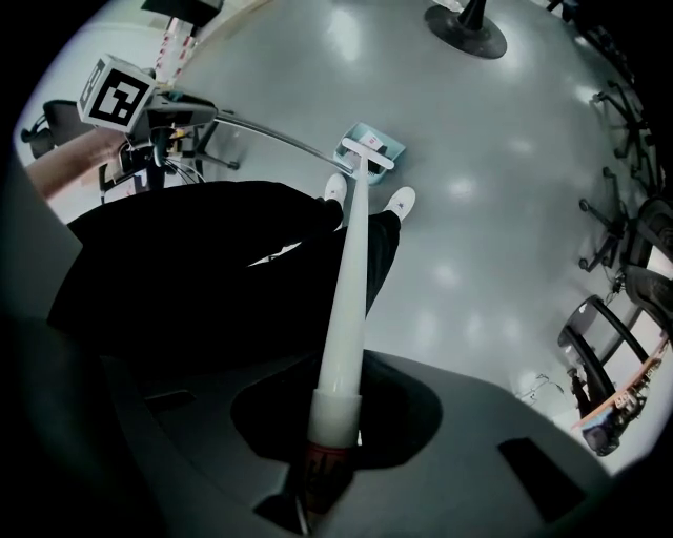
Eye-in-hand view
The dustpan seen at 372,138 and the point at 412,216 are 42.2 centimetres apart.
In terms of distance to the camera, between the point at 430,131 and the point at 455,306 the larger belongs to the point at 455,306.
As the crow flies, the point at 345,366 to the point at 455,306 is 103.8 centimetres.
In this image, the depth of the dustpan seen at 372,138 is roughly 60.6 centimetres.
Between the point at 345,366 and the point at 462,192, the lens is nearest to the point at 345,366.
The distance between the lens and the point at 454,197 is 60.7 centimetres.
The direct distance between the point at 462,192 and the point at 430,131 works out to 31.4 centimetres.
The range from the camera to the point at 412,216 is 71.2 centimetres.
